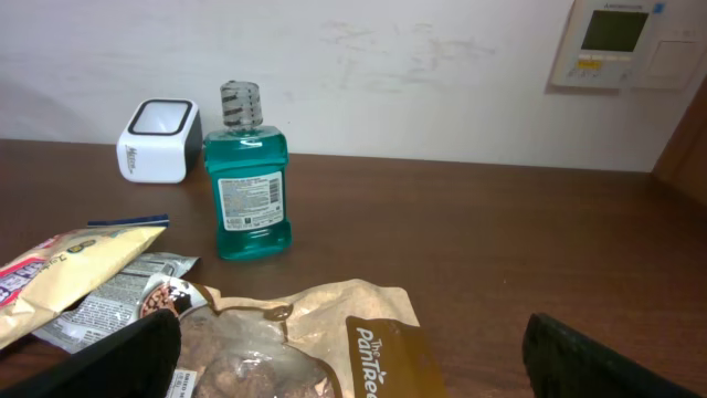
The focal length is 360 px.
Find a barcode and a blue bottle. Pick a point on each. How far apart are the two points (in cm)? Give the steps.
Barcode: at (276, 180), depth ≈ 34.5 cm
Blue bottle: at (246, 156), depth ≈ 31.8 cm
Gap across the image ≈ 2.9 cm
Depth gap = 34.5 − 31.8 = 2.7 cm
Straight-line distance = √(gap across the image² + depth gap²) = √(2.9² + 2.7²) = 4.0 cm
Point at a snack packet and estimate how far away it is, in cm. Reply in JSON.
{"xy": [48, 278], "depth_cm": 26.3}
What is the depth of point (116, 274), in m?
0.293
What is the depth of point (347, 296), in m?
0.288
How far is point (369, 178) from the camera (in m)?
0.559
